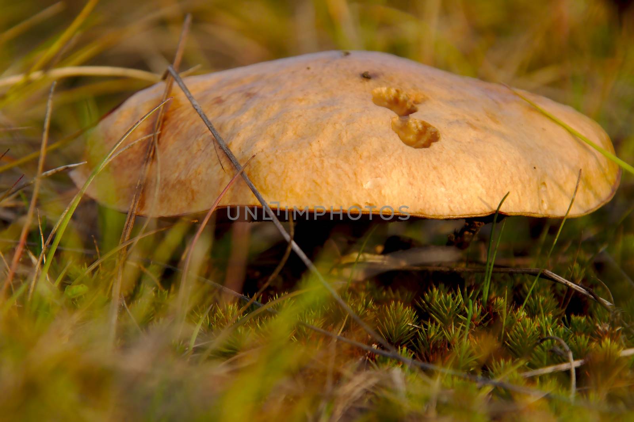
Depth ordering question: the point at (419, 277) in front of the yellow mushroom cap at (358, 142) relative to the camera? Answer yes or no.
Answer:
No.
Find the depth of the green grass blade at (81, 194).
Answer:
10.8 cm.
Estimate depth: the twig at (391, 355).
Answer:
9.5 cm.
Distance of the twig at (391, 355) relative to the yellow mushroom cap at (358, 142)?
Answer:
3.3 cm.
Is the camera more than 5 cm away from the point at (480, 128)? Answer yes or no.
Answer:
Yes.
